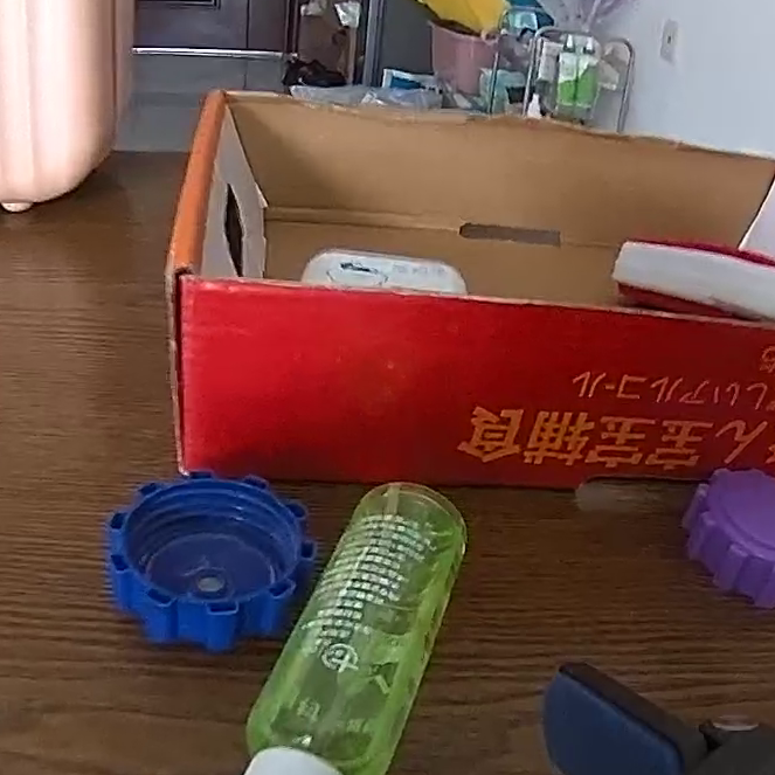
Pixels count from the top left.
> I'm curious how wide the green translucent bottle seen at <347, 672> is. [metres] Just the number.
0.03
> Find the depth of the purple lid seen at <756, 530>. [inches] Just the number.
9
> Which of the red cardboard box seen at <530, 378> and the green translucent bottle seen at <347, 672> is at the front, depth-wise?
green translucent bottle
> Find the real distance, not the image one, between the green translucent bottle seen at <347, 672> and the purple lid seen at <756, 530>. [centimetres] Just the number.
15
